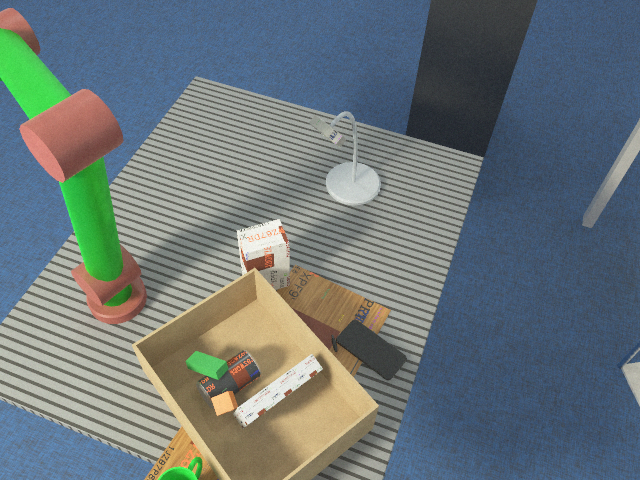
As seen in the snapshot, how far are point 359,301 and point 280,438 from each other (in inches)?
14.44

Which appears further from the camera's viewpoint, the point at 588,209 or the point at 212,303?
the point at 588,209

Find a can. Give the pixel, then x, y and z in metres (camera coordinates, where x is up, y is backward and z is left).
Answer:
(232, 377), at (-0.278, -1.269, 0.177)

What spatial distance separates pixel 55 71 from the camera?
3182 millimetres

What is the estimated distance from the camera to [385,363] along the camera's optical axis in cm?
136.0

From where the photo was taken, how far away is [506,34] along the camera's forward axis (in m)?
2.094

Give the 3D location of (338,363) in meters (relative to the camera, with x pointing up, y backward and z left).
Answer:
(-0.243, -1.235, -0.036)

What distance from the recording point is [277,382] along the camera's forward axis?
1227mm

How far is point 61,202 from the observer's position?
267.5cm

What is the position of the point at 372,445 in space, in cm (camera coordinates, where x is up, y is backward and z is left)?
(-41.3, -126.4, -10.6)

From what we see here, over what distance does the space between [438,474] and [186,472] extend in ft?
3.815

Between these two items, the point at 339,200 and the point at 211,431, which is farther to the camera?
the point at 339,200

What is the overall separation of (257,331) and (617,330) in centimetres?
160.7

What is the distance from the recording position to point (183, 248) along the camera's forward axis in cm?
154.0

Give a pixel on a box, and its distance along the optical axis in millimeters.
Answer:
[266,252], 1341 millimeters

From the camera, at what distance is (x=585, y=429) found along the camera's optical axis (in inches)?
84.56

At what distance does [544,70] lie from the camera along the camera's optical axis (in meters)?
3.302

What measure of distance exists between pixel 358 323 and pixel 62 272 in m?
0.709

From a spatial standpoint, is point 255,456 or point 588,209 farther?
point 588,209
